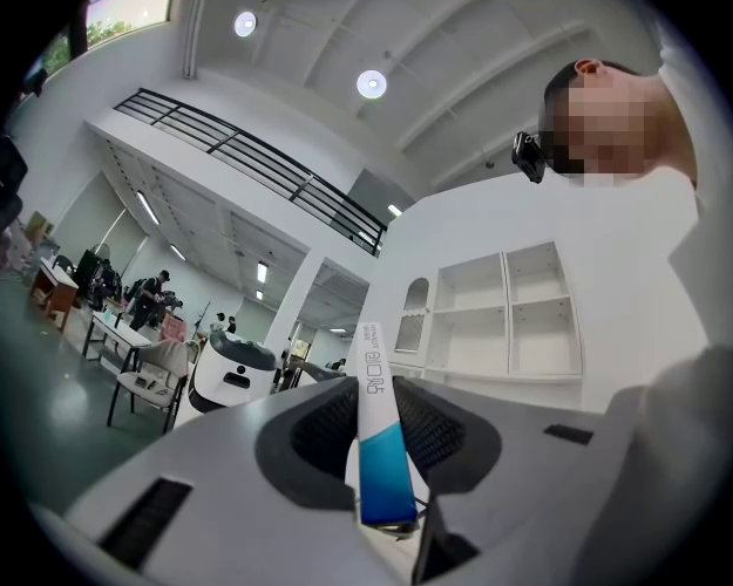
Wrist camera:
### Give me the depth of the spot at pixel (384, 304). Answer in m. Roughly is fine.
Looks like 2.00 meters.

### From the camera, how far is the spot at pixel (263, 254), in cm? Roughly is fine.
It's about 309 centimeters away.

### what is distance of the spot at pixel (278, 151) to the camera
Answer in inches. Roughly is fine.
84 inches from the camera.

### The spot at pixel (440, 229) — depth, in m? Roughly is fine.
Depth: 1.76 meters.

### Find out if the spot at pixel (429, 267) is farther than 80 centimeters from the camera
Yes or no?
Yes

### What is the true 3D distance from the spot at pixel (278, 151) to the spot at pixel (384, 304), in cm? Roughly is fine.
Roughly 278 centimeters in a straight line.

